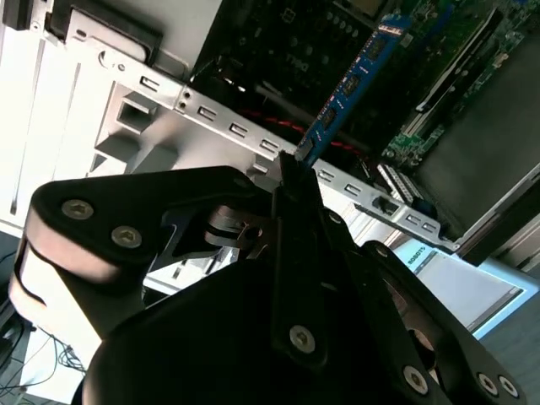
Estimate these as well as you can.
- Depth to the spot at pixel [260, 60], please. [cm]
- roughly 33.7 cm
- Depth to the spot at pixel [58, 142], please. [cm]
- roughly 40.0 cm
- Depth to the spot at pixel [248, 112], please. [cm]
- roughly 22.1 cm
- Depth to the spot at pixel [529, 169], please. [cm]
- roughly 26.0 cm
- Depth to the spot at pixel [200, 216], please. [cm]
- roughly 10.6 cm
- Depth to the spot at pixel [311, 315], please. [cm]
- roughly 7.4 cm
